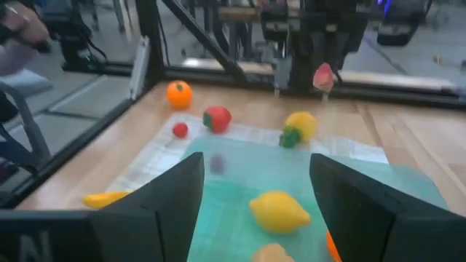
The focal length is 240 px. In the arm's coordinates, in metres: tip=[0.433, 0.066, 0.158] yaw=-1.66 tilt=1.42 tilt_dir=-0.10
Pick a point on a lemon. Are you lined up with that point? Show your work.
Lemon: pixel (280, 215)
Where the gripper would land, going straight down: below the picture
Gap right in the picture ≈ 0.041 m
Gap up in the picture ≈ 0.076 m
Picture right, in the arm's axes = (cos(yaw), sin(yaw)) = (cos(-1.66), sin(-1.66)) = (-0.089, -0.996)
Picture up, in the arm's axes = (-sin(yaw), cos(yaw)) = (0.996, -0.089)
Move = gap right × picture right + gap up × picture up = 0.041 × (-0.089, -0.996) + 0.076 × (0.996, -0.089) = (0.072, -0.048) m
Goal = tip + move = (0.433, 0.066) + (0.072, -0.048) = (0.505, 0.018) m
Length of the move = √(0.072² + (-0.048)²) = 0.087 m
Lined up (within 0.02 m)? 0.087 ≥ 0.02, so no
